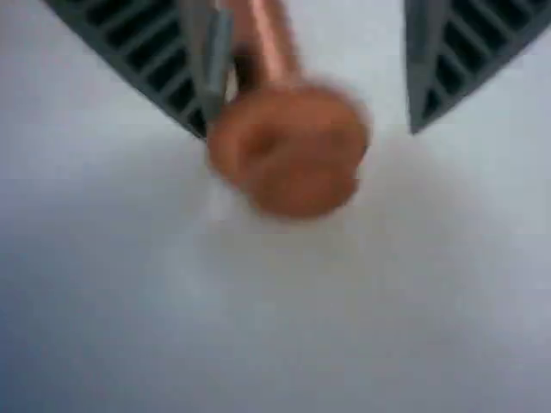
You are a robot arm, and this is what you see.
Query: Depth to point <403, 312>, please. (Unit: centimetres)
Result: Estimated at 13.7 cm.
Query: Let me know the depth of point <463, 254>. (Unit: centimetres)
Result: Estimated at 11.9 cm.
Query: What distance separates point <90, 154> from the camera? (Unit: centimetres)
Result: Around 14.9 cm.
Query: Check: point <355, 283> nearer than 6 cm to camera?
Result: no
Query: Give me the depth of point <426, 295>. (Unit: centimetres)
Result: I'd say 13.1 cm.
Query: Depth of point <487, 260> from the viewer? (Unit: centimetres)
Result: Estimated at 11.7 cm.
